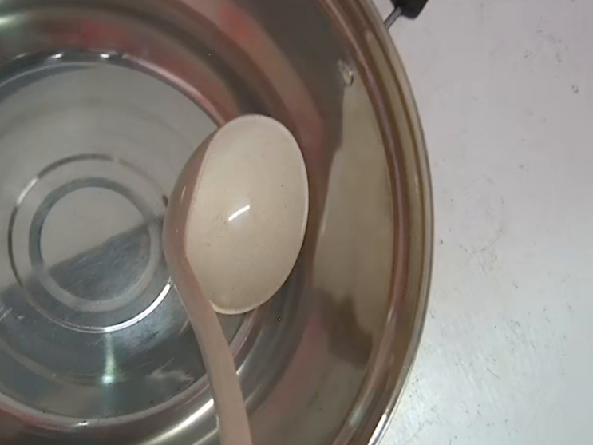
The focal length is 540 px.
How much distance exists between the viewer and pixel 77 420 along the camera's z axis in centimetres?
26.7

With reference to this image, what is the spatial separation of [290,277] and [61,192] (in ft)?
0.415

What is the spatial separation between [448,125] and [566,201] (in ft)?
0.302

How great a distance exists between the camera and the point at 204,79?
11.03 inches

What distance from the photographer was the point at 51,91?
0.892ft

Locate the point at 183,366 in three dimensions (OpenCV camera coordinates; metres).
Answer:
(-0.063, 0.076, 0.289)

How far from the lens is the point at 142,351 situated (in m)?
0.283

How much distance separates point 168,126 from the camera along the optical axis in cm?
29.2

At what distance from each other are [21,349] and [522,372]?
299 mm

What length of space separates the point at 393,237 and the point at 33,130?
0.187 m

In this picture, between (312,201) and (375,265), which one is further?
(312,201)

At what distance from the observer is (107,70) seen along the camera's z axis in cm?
27.9

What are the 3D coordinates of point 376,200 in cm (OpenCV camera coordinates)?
(3.2, -0.7, 22.6)

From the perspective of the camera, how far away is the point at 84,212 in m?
0.279

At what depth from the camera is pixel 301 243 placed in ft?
0.906

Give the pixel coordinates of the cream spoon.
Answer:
(249, 214)
